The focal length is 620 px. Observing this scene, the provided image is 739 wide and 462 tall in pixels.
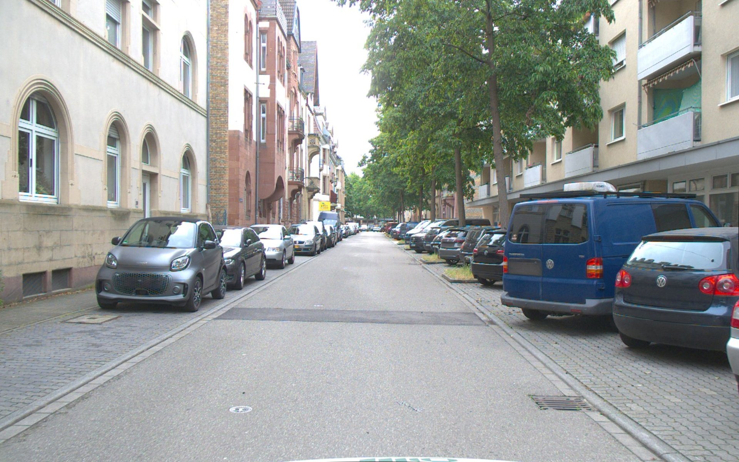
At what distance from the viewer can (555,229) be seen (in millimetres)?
10017

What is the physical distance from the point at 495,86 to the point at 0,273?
13999mm

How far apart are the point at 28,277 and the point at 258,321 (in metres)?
4.76

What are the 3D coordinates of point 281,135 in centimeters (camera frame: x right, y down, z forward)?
(-548, -511, 3638)

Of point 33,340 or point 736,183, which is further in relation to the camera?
point 736,183

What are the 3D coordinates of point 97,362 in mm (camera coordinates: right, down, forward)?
(-3007, 1396, 6721)

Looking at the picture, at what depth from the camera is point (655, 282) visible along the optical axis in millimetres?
7228

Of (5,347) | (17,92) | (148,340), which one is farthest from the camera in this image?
(17,92)

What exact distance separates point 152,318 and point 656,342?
736 centimetres

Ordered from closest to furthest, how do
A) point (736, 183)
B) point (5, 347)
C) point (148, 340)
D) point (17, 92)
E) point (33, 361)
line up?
point (33, 361)
point (5, 347)
point (148, 340)
point (17, 92)
point (736, 183)

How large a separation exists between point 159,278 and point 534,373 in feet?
21.1

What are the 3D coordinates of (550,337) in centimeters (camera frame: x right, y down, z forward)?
(246, 148, 872)

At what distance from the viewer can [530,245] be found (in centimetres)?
951

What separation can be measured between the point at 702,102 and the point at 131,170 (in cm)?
1667

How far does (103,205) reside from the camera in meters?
14.3

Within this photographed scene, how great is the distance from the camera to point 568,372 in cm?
687

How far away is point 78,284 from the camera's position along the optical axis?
507 inches

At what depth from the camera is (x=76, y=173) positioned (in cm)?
1296

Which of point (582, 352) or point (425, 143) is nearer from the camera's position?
point (582, 352)

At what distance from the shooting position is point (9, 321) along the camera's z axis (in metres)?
8.96

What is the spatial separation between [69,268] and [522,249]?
899cm

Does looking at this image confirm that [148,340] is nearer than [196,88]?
Yes

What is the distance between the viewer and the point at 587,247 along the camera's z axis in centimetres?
882
